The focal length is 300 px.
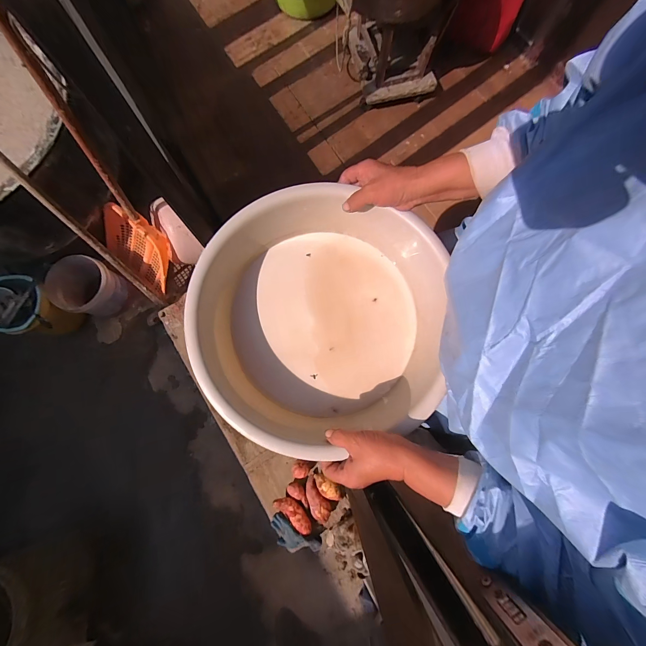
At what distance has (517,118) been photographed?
0.325 meters

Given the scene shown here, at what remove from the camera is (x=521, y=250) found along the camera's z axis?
8.52 inches

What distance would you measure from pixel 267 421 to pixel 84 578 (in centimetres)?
156.4

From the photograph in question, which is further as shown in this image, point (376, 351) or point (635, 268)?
point (376, 351)

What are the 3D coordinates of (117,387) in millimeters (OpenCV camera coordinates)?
(-1098, 344, 1611)

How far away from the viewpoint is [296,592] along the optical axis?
1.323 m

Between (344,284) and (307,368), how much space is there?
0.147 meters

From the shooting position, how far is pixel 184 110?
1315 mm

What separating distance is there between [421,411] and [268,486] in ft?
3.683

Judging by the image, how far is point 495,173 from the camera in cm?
34.6

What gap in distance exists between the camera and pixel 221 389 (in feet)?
1.349

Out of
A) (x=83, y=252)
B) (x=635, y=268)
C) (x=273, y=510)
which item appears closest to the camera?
(x=635, y=268)

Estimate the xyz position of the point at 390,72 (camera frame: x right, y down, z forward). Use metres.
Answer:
(0.323, -1.208, 1.455)

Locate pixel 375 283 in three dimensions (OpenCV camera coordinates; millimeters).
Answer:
(85, -64, 490)

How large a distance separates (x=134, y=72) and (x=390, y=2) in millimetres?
1000

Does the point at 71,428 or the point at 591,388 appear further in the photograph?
the point at 71,428

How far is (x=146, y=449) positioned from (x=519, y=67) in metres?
2.764

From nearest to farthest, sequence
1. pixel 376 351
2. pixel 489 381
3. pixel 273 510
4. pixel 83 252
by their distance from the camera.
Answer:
pixel 489 381 → pixel 376 351 → pixel 273 510 → pixel 83 252

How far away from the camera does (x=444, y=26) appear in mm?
1342

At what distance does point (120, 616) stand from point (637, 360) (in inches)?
74.39

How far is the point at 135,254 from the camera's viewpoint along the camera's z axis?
1565 millimetres

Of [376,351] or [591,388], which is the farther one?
[376,351]

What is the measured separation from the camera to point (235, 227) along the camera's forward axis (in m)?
0.416
